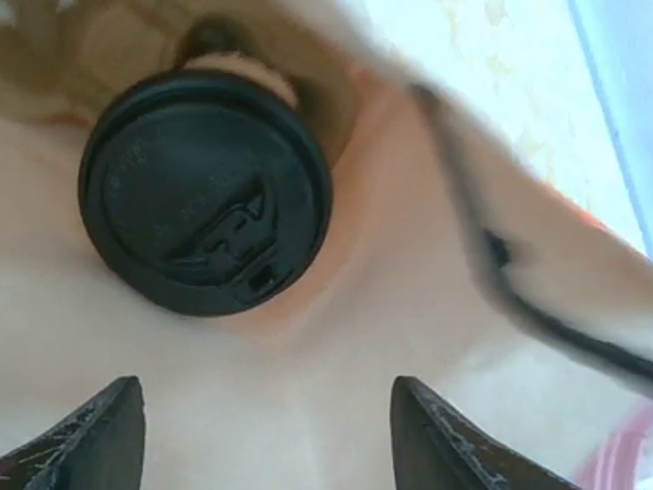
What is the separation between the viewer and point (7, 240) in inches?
12.49

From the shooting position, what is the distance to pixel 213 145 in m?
0.238

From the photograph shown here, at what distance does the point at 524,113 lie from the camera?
0.549 metres

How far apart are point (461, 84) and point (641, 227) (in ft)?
0.705

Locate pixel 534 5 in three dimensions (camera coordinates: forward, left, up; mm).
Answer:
(569, -155, 178)

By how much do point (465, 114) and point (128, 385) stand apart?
1.371ft

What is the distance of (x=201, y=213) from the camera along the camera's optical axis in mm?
245

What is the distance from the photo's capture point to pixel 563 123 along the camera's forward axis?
572mm

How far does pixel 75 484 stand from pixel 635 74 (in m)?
0.600

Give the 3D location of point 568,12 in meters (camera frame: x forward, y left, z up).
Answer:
(0.591, -0.187, 0.179)

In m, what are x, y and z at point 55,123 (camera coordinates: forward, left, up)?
(0.335, 0.125, 0.056)

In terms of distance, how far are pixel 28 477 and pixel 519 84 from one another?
515 mm

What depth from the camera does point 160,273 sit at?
25.0 centimetres

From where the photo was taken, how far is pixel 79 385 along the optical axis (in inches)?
12.41

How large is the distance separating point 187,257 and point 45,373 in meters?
0.112

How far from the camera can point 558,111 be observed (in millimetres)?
570

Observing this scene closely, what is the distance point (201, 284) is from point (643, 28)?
47.3cm

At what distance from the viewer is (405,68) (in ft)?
1.616
